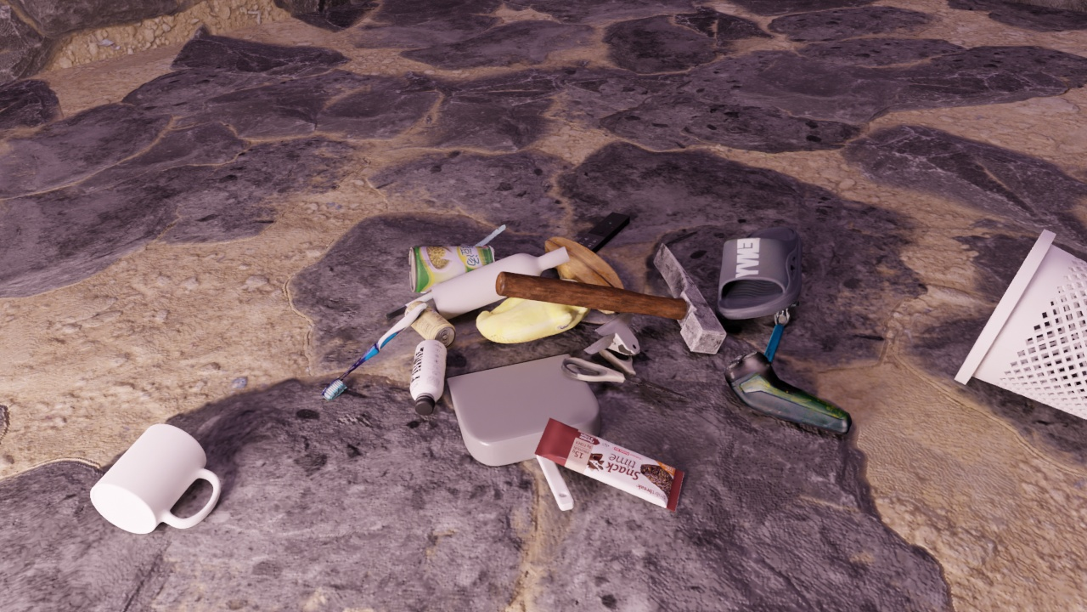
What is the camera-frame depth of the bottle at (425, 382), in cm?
97.5
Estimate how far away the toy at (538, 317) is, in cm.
106.4
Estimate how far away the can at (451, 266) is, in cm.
114.6
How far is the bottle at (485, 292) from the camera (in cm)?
109.8
